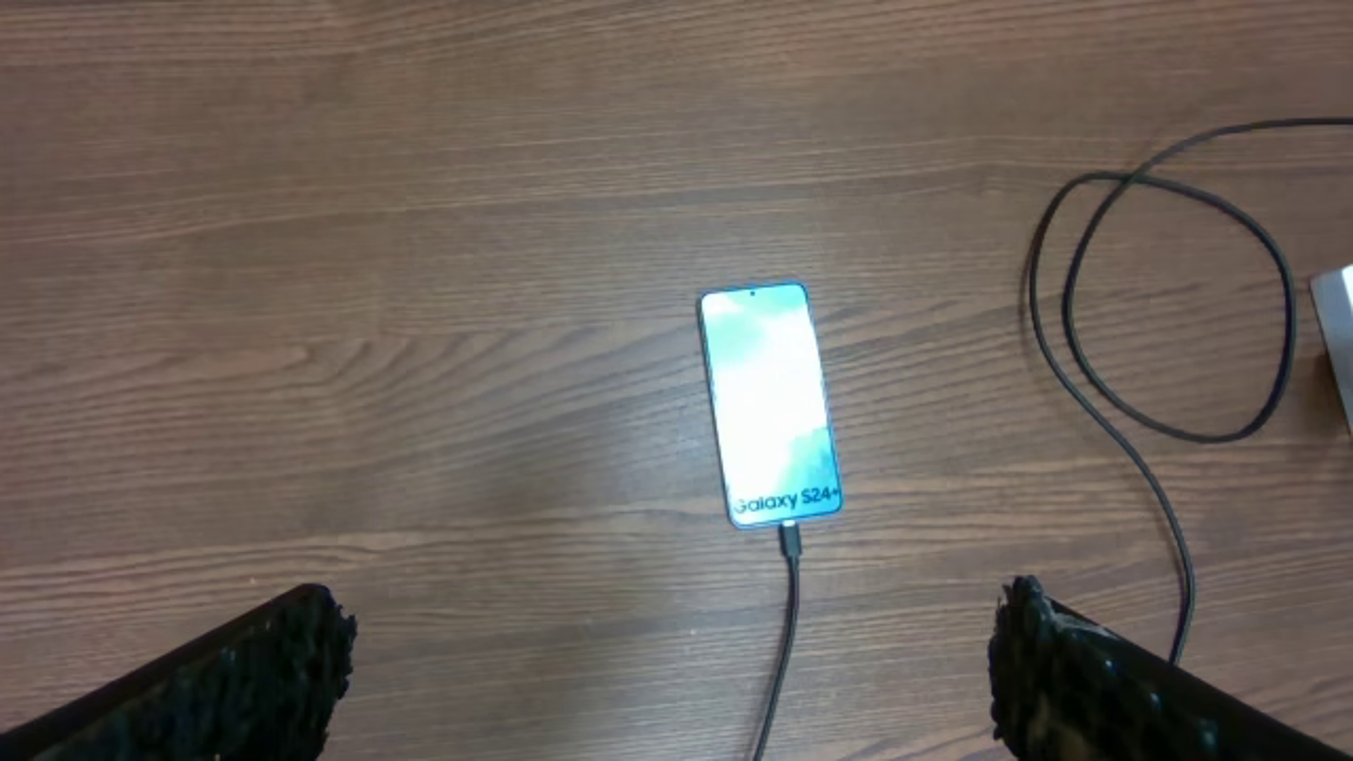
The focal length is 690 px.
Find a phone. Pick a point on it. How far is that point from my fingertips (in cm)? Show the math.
Where the fingertips would meet: pixel (671, 624), depth ≈ 9.5 cm
Phone: pixel (768, 387), depth ≈ 45.9 cm
Forward = object depth - fingertip depth = 45.9 - 9.5 = 36.4 cm
Right of the fingertips ≈ 6.1 cm
Down from the fingertips ≈ -3.0 cm
Distance = sqrt(forward^2 + right^2 + down^2) = sqrt(36.4^2 + 6.1^2 + (-3.0)^2) = 37.0 cm
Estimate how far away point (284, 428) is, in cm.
43.6
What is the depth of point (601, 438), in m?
0.452
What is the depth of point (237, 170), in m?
0.462
